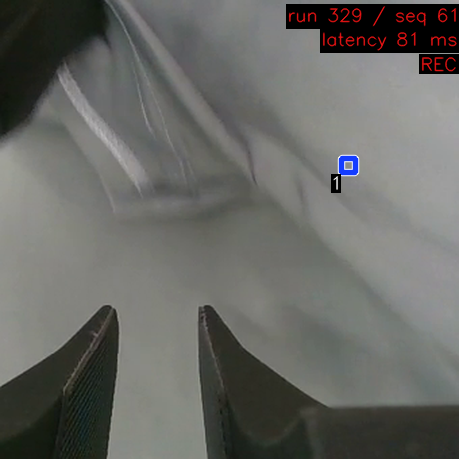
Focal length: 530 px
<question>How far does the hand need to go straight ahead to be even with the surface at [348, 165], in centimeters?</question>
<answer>5.7 centimeters.</answer>
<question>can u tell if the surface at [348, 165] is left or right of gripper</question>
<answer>Right.</answer>
